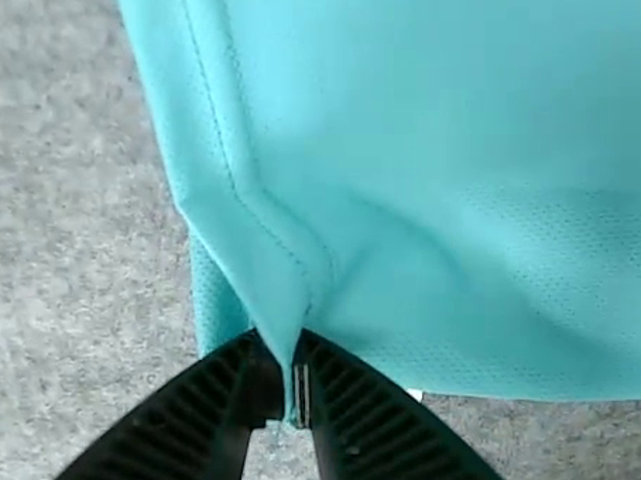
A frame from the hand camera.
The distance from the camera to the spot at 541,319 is 0.160 m.
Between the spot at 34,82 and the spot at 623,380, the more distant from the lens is the spot at 623,380.
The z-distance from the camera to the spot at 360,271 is 0.155 m.
